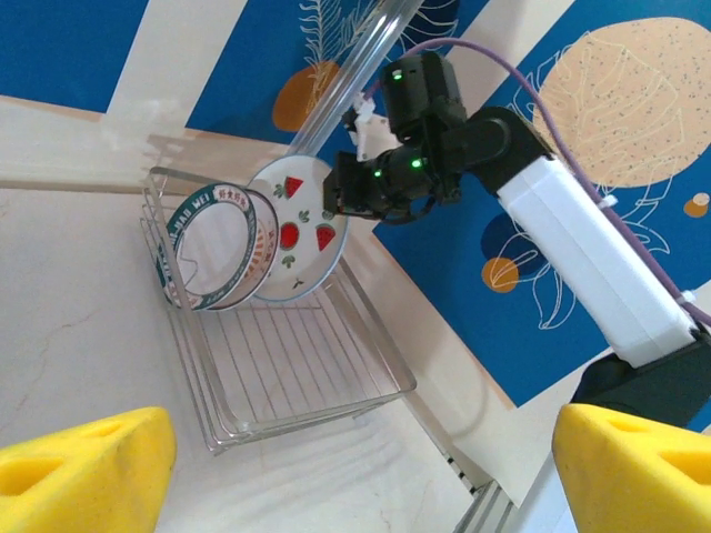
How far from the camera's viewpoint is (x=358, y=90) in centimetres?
84.3

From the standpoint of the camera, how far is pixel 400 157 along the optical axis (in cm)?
41.9

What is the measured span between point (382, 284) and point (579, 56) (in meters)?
0.50

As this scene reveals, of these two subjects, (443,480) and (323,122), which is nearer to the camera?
(443,480)

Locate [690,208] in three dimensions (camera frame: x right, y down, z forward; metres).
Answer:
(0.456, -0.079, 0.590)

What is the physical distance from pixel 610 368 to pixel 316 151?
70.7 cm

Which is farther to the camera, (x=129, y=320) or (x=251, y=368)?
(x=251, y=368)

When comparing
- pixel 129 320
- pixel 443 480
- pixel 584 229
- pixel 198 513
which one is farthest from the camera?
pixel 443 480

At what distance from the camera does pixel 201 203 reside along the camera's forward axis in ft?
2.03

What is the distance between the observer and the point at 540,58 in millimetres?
673

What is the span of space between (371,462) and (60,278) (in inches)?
19.00

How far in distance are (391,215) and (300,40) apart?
0.41 metres

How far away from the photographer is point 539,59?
67.5 centimetres

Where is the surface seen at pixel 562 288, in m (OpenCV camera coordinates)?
(0.326, 0.035, 0.686)

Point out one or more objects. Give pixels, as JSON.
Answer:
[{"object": "silver wire dish rack", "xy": [300, 366]}]

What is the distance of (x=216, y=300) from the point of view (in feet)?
1.81

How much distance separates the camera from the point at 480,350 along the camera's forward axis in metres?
0.77

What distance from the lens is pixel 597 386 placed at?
357 mm
